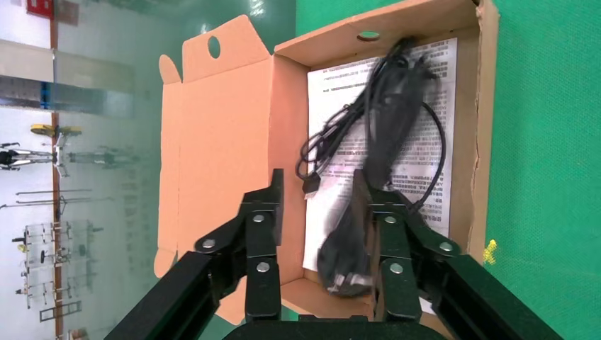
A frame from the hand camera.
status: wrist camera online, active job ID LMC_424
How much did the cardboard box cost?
Can't tell from the photo.
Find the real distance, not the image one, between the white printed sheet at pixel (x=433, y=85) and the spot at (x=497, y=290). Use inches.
My estimate is 6.8 inches.
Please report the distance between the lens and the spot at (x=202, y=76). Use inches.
14.9 inches.
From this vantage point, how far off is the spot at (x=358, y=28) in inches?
Close to 8.9 inches.
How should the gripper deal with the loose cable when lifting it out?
Lift it slowly and keep the loops clear of the gripper fingers so they don't snag.
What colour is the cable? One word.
Black
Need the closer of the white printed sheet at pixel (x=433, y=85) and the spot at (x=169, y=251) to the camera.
The white printed sheet at pixel (x=433, y=85) is nearer.
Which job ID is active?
LMC_424
